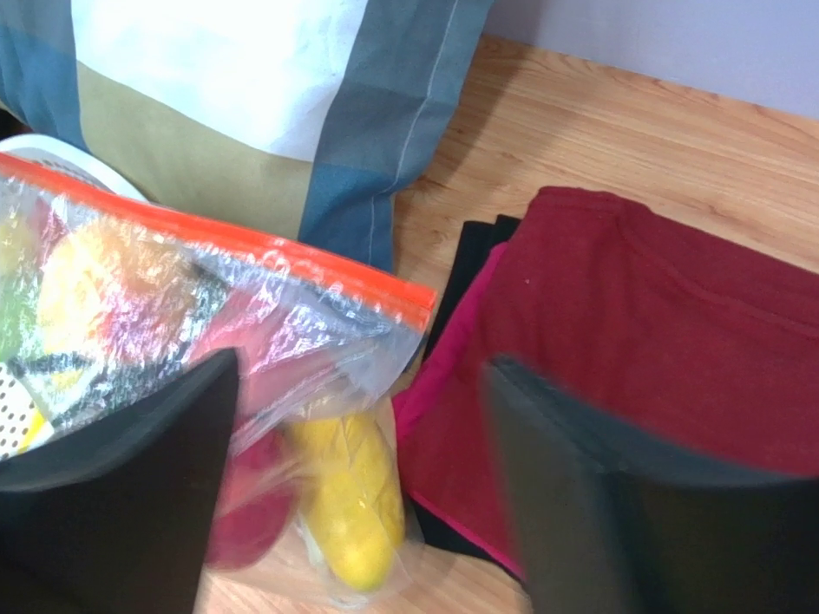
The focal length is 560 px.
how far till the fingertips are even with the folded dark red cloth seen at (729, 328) 9.7 centimetres
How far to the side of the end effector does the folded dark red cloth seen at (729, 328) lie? 19.8 centimetres to the right
